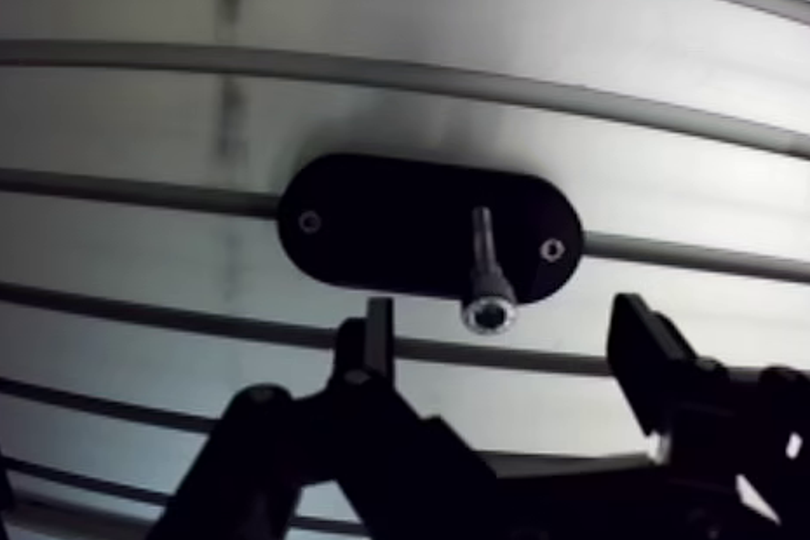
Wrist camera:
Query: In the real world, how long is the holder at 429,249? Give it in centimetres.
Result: about 10.1 cm
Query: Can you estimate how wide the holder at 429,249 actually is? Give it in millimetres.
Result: about 46 mm
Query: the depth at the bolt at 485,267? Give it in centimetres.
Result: about 19.3 cm
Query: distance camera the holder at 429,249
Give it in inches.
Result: about 8.6 in
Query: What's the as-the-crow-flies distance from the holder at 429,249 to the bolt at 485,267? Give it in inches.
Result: about 1.2 in
